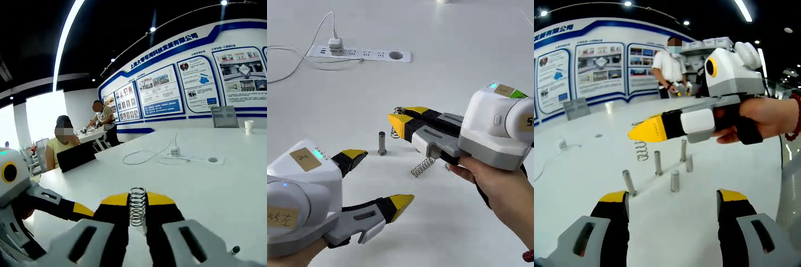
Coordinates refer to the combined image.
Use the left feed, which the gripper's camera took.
What's the depth of the point at x=147, y=176 in this frame (feet)?
roughly 1.2 feet
Is the point at x=115, y=95 further back in the scene than the point at x=154, y=41? (Y/N)
Y
How much is the distance from the point at x=147, y=176 to the point at x=115, y=95 (feet)?
roughly 12.4 feet
In this picture, how far from the camera is the point at x=60, y=73 (feet)?
roughly 9.8 feet
Could you estimate how far the point at x=87, y=142 is from the camera (feet)?
roughly 2.0 feet
farther from camera: the point at x=84, y=96 or the point at x=181, y=49?
the point at x=84, y=96
